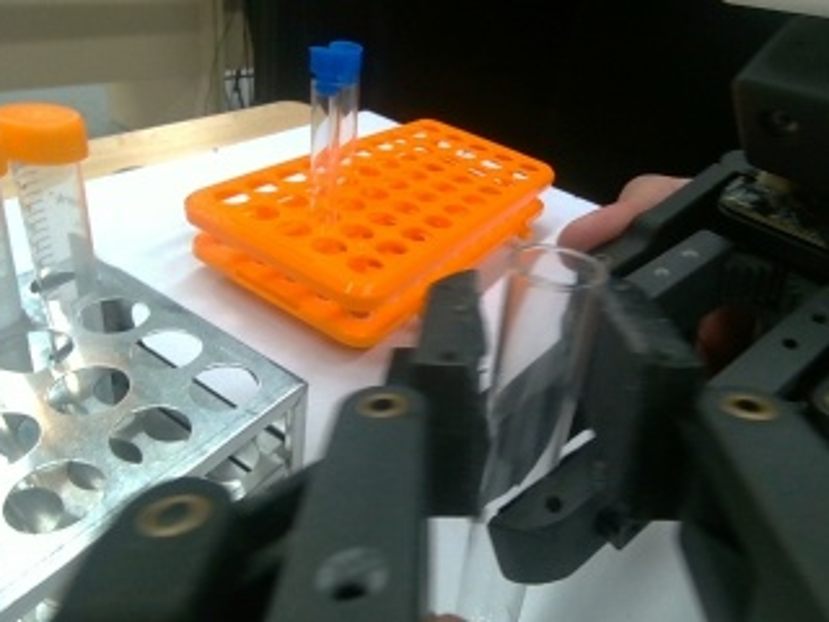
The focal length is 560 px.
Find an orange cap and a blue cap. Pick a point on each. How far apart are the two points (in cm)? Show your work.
Orange cap: at (42, 128), depth ~ 14.8 cm
Blue cap: at (335, 58), depth ~ 26.8 cm
Offset in the image plane ~ 8.7 cm
Depth offset = 26.8 - 14.8 = 12.0 cm
Straight-line distance = sqrt(offset in the image plane**2 + depth offset**2) = sqrt(8.7**2 + 12.0**2) = 14.8 cm
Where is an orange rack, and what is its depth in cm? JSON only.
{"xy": [436, 200], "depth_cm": 34.7}
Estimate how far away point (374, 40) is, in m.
1.283
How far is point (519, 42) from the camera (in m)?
1.109
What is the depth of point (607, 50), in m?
1.021
